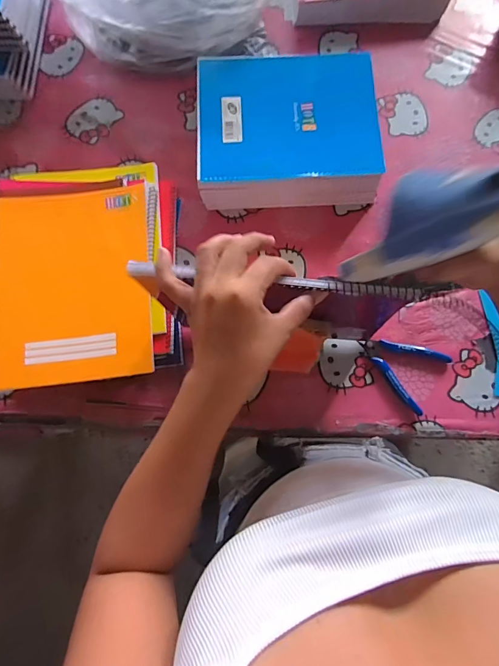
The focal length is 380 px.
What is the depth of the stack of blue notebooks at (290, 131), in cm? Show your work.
Opposite edges: (197, 135), (381, 135)
Physical size parallel to the image plane ≈ 26.7 cm
Apparent size = 381 - 197 = 184 px
Depth = focal length · physical size / apparent size = 380 · 26.7 / 184 = 55.1 cm
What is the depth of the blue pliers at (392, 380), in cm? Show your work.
Opposite edges: (359, 340), (422, 415)
Physical size parallel to the image plane ≈ 12.9 cm
Apparent size = √((422 - 359)² + (415 - 340)²) = 98 px
Depth = focal length · physical size / apparent size = 380 · 12.9 / 98 = 50.0 cm
